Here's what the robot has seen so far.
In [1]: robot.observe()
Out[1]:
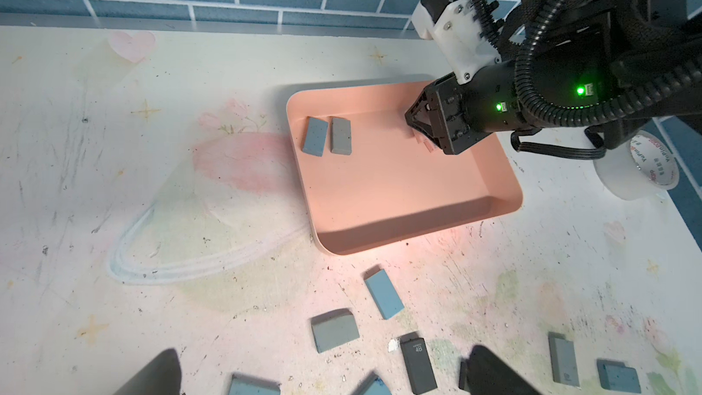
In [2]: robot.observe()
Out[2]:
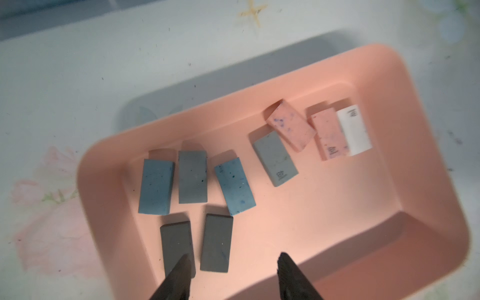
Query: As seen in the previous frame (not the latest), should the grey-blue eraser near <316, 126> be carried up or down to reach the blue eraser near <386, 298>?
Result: down
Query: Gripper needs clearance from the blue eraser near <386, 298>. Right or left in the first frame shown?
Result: left
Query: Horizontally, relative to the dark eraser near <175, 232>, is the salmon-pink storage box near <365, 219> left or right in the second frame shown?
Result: right
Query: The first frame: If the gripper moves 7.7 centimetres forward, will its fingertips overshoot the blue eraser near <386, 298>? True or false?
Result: False.
